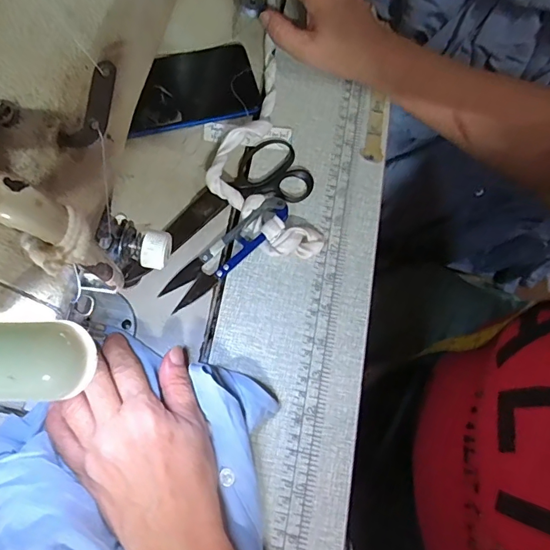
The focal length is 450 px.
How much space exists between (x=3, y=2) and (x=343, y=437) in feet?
1.029

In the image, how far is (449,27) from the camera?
44.0 centimetres

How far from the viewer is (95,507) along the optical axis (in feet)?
0.871

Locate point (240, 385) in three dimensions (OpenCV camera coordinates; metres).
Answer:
(-0.025, 0.076, 0.315)

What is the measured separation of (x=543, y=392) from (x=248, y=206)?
0.743ft

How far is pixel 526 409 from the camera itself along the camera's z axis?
294mm

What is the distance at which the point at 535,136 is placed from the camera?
0.391 meters

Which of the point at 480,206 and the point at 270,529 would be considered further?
the point at 480,206

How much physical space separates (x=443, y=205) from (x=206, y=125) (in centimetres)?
33.2

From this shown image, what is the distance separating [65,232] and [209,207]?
0.791 feet

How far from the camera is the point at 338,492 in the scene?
32.1 cm

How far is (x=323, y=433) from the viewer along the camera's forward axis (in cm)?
33.0

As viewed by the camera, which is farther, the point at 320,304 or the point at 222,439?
the point at 320,304

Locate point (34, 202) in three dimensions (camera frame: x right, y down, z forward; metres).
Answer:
(-0.060, -0.018, 0.106)

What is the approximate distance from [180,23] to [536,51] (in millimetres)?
319

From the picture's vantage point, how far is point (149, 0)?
188 mm

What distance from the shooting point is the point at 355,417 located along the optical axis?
0.336 meters

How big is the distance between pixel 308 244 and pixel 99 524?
0.773 feet

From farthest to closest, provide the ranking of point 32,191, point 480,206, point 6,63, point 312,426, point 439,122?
point 480,206 > point 439,122 > point 312,426 > point 6,63 > point 32,191

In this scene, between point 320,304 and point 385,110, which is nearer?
point 320,304

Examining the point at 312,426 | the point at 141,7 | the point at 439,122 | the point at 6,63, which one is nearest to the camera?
the point at 6,63

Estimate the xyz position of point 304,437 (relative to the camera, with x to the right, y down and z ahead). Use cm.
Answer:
(1.9, 11.4, 32.7)

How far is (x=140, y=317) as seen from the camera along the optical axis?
33.6 cm
